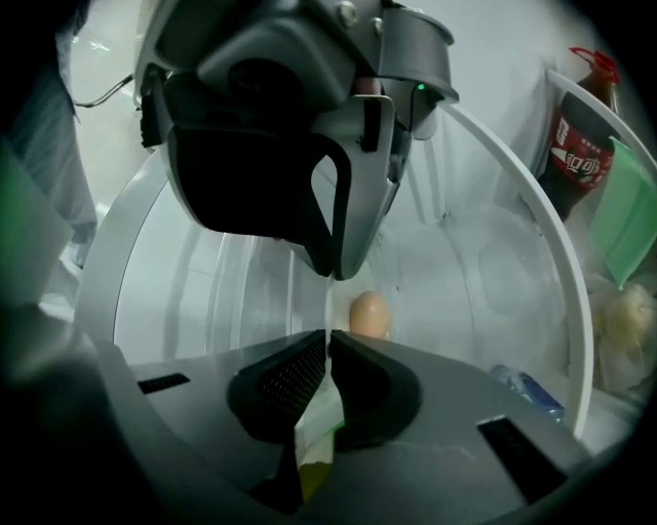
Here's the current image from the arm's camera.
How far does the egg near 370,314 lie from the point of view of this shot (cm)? 16.6 centimeters or so.
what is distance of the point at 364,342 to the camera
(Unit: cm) Its depth is about 7.0 centimeters.
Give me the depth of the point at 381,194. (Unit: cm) Somewhere near 8.7 centimeters.
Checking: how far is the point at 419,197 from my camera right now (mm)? Its depth is about 260 millimeters.
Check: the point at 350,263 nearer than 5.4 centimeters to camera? No.
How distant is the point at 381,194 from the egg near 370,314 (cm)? I get 12.9 centimeters.
